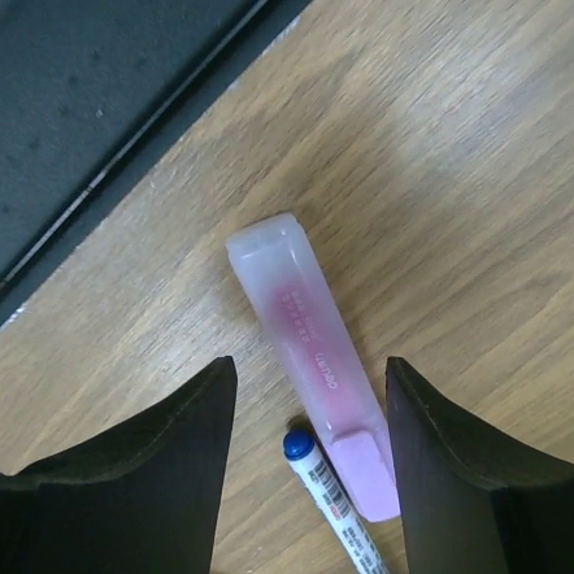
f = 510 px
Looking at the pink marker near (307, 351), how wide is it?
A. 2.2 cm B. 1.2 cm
A
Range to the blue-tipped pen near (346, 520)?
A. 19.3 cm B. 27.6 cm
A
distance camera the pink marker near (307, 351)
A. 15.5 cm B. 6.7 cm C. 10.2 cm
A
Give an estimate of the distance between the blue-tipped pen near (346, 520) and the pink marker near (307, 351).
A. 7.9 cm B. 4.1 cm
A
